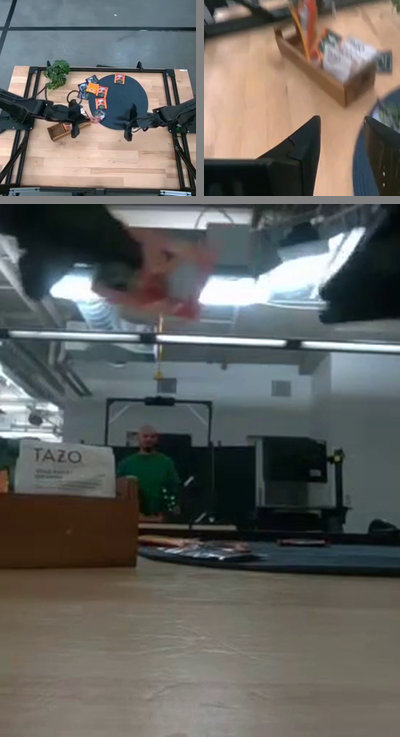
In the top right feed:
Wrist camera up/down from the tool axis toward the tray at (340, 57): up
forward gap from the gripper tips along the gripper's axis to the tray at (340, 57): 21 centimeters
